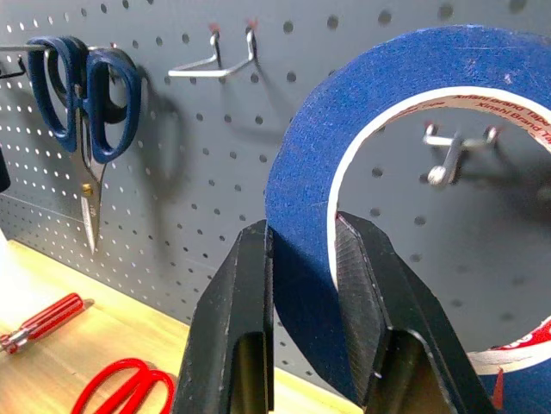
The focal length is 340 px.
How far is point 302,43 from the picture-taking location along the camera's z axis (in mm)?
178

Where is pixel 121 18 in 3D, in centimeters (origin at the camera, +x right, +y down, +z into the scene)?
(-10.4, -13.1, 23.4)

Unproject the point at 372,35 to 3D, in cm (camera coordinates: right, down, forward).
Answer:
(4.8, -8.1, 16.0)

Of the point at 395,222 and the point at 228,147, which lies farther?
the point at 228,147

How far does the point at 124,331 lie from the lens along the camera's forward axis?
1.265 ft

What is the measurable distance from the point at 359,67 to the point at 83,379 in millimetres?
385

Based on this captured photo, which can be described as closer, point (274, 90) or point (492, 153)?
point (492, 153)

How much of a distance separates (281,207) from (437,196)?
0.113 metres

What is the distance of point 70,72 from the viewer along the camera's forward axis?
0.720 feet

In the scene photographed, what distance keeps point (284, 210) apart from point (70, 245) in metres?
0.460

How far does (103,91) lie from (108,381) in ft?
0.890

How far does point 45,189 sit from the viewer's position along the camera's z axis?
0.417 meters

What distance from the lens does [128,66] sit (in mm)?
226

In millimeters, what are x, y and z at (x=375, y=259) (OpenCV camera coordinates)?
(23, 11, 74)

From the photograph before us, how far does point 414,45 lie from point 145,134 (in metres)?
0.230

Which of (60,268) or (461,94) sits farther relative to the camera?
(60,268)

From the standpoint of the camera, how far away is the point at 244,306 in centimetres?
6.4

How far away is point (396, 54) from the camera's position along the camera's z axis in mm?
93

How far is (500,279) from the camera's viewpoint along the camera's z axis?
0.176 metres

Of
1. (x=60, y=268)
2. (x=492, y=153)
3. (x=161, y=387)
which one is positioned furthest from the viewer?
(x=60, y=268)

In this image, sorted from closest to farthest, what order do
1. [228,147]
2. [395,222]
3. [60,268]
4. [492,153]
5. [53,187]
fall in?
[492,153] < [395,222] < [228,147] < [53,187] < [60,268]

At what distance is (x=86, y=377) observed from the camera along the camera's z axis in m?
0.339

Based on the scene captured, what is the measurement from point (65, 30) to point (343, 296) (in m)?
0.307
